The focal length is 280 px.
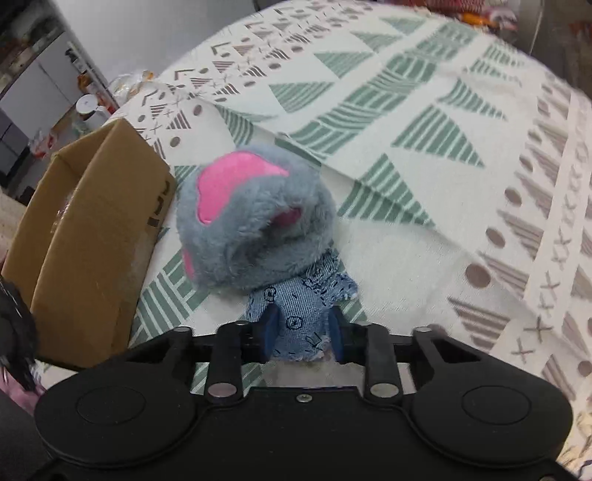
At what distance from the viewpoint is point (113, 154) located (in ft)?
0.56

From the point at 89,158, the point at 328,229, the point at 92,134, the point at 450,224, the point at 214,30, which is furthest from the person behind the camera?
the point at 214,30

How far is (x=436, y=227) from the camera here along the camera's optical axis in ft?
0.54

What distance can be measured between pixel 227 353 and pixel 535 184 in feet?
0.85

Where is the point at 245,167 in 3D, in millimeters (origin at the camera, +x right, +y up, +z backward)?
(-30, 39, -135)

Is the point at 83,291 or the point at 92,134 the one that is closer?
the point at 83,291

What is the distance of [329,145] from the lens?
216mm

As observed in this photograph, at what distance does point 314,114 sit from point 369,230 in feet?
0.46

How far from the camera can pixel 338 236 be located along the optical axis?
188 millimetres

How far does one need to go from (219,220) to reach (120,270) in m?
0.12

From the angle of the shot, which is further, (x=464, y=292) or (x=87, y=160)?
(x=87, y=160)

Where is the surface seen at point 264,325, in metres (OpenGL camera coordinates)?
(-0.016, -0.032, -0.104)

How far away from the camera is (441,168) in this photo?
0.619 ft

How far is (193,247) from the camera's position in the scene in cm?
13.8

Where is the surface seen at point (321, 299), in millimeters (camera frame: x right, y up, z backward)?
(9, -28, -140)

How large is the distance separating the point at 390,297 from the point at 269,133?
0.561 feet

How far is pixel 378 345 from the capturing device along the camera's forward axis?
0.267 ft

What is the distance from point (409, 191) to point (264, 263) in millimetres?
117

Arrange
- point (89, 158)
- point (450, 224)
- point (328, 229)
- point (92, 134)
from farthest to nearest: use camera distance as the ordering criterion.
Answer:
point (89, 158) → point (92, 134) → point (450, 224) → point (328, 229)

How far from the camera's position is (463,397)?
0.158 feet

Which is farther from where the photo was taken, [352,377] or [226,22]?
[226,22]

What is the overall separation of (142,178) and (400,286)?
217mm

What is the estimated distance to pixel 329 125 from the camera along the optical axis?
23.7 cm
